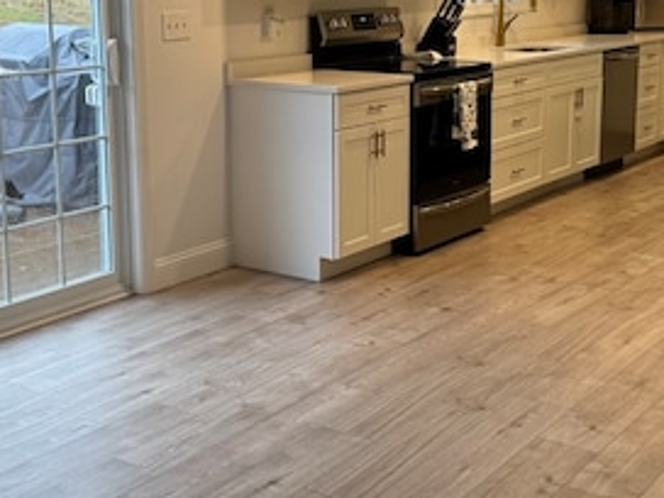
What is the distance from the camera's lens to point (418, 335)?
13.4 feet

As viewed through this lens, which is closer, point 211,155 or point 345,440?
point 345,440

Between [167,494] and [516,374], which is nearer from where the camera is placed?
[167,494]

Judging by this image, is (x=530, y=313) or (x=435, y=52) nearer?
(x=530, y=313)

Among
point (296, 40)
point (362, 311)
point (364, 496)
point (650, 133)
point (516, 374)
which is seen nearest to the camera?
point (364, 496)

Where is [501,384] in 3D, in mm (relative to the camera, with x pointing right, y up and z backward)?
(586, -462, -3612)

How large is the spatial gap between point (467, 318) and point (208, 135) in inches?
58.2

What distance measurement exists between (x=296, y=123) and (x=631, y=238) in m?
2.03

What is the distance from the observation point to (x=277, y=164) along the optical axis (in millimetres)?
4759

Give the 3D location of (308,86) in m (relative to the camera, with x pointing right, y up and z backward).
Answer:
(-0.10, 0.72, -4.54)

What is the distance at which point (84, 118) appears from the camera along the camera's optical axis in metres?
4.34

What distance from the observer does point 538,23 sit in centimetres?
725

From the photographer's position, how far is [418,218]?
5.11 m

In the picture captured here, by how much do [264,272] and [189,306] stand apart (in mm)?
571

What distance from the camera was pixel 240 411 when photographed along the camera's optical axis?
11.2 feet

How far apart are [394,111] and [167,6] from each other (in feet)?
3.80

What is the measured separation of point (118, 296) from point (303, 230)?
872 millimetres

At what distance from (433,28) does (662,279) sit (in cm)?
193

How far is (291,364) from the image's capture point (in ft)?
12.5

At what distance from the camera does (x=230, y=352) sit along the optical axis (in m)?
3.93

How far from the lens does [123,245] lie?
15.1ft

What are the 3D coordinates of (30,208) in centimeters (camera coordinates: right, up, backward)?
(-122, 17, -423)

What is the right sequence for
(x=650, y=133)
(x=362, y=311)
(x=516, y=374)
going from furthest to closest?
1. (x=650, y=133)
2. (x=362, y=311)
3. (x=516, y=374)
